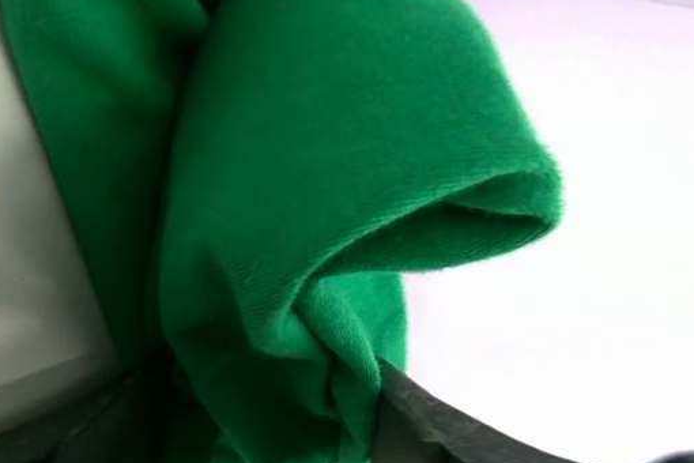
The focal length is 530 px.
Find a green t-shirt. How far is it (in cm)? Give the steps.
Position in the image: (272, 140)
Endpoints: (88, 262), (526, 118)
Size in the image = sqrt((526 - 88)^2 + (262 - 118)^2) = 461 px
Actual size: about 8.8 cm
Depth = focal length * actual size / size in the image = 530 * 8.8 / 461 = 10.1 cm
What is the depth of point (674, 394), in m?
0.757
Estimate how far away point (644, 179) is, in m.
0.702
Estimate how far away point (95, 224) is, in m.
0.109
